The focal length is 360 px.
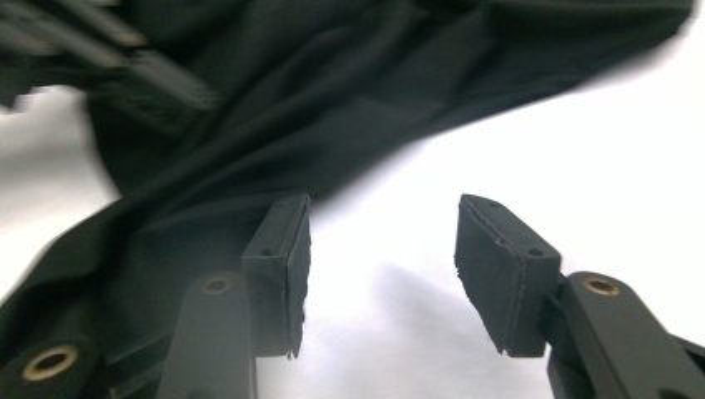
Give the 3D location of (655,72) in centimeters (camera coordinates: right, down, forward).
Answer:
(16.3, -6.8, 19.2)

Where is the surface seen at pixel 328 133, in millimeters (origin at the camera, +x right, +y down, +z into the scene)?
(-12, -32, 179)

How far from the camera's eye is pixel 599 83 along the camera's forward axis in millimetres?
190

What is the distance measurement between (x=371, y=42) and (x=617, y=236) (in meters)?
0.147

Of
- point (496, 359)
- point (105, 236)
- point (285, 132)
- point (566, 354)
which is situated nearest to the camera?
point (566, 354)

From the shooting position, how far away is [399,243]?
0.148 meters

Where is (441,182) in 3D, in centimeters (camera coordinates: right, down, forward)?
(4.0, -0.8, 16.4)

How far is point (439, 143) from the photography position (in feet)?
0.575

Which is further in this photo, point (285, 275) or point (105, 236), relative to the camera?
point (105, 236)

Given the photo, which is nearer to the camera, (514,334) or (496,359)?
(514,334)

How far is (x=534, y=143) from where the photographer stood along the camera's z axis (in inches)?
6.68

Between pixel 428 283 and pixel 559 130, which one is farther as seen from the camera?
pixel 559 130

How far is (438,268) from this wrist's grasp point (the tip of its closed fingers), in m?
0.042

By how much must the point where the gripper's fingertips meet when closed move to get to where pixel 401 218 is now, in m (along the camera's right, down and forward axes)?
(0.012, 0.002, 0.043)

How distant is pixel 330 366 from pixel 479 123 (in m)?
0.131

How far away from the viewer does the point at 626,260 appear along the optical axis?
135 millimetres

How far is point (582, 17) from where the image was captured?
0.622 feet

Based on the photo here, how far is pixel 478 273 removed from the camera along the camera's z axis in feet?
0.286

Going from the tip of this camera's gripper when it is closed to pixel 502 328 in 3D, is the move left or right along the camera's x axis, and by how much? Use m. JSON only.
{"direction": "right", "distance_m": 0.023}

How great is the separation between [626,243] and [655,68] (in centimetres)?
11.8

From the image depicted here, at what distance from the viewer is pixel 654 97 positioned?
18.2 cm

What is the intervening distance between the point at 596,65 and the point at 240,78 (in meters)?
0.194

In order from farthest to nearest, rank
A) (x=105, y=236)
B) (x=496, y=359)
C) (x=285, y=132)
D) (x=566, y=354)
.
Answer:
(x=285, y=132)
(x=105, y=236)
(x=496, y=359)
(x=566, y=354)

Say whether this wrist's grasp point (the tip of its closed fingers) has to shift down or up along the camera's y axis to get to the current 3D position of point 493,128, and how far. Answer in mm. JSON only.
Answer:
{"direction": "up", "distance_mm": 41}

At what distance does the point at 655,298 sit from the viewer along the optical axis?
0.417 ft

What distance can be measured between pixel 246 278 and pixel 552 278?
0.193ft

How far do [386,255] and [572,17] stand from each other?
6.45 inches
